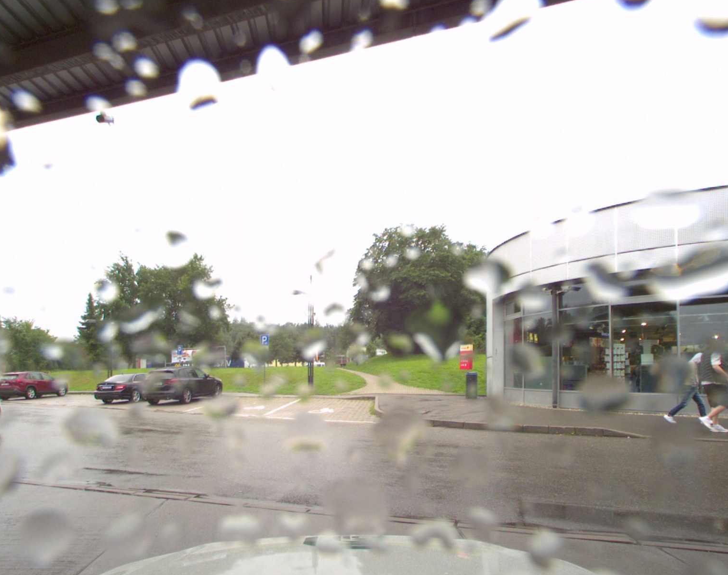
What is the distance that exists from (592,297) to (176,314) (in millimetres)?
50486

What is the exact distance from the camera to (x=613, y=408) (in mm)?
12645

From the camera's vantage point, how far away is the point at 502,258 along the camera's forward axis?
16.6 meters

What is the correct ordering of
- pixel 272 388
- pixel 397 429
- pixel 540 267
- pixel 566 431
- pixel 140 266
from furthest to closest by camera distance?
pixel 140 266
pixel 272 388
pixel 540 267
pixel 397 429
pixel 566 431

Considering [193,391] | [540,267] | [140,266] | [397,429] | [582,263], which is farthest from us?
[140,266]

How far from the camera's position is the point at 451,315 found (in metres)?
41.1

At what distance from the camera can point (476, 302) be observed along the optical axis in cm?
4432

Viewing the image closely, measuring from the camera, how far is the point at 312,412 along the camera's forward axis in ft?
49.1

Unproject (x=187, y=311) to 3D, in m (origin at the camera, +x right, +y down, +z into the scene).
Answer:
(-20.66, 2.81, 53.35)

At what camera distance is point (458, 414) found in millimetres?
11833

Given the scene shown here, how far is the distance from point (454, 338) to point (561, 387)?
97.3 feet

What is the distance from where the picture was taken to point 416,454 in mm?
7393

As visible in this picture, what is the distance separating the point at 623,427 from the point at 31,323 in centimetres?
8965

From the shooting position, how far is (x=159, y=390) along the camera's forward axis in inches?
743

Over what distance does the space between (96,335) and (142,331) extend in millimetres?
7774

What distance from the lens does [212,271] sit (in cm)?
5598

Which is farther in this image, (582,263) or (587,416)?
(582,263)

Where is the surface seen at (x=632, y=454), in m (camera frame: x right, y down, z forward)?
(4.35, 2.68, 7.50)

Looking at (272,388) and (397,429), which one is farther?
(272,388)

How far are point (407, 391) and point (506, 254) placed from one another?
766 centimetres

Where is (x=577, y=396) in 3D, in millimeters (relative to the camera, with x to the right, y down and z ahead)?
(6144, 3120, 13488)

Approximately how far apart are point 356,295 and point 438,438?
36.1 metres

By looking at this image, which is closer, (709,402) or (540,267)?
(709,402)
